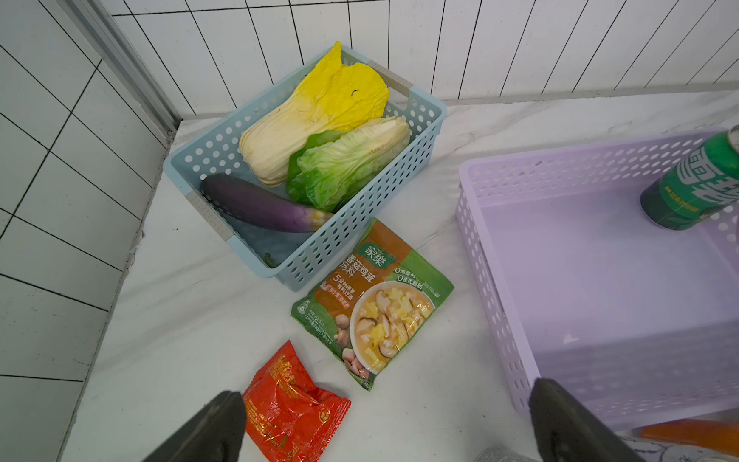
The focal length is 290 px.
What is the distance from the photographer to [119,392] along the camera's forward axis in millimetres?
299

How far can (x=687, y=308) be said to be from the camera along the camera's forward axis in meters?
0.320

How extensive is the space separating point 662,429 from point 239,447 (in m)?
0.367

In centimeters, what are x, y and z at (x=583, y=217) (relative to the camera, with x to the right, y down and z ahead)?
(28.2, -1.6, 37.5)

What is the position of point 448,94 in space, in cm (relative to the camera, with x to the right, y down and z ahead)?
(13.9, -22.2, 50.4)

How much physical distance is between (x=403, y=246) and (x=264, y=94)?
0.865ft

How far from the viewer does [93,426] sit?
28.6 centimetres

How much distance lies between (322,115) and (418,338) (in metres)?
0.279

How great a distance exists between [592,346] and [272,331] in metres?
0.351

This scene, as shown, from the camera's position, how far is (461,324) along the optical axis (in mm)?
320

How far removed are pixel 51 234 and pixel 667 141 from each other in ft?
2.301

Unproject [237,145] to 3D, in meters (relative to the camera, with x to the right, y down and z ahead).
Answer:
(-0.179, -0.109, 0.392)

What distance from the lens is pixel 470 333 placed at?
31.6cm

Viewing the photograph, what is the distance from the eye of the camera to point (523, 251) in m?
0.356

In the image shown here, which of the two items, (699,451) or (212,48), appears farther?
(212,48)

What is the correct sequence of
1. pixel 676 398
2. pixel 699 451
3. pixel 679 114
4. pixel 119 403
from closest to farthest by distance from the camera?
1. pixel 699 451
2. pixel 676 398
3. pixel 119 403
4. pixel 679 114

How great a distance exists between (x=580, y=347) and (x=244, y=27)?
1.866ft

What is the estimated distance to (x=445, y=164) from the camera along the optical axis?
1.394ft

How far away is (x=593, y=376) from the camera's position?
0.958ft

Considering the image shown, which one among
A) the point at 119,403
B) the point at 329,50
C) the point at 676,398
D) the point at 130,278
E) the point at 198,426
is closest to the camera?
the point at 198,426

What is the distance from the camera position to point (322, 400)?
0.908ft

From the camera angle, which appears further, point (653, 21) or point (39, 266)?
point (653, 21)

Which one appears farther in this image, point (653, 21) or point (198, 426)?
point (653, 21)
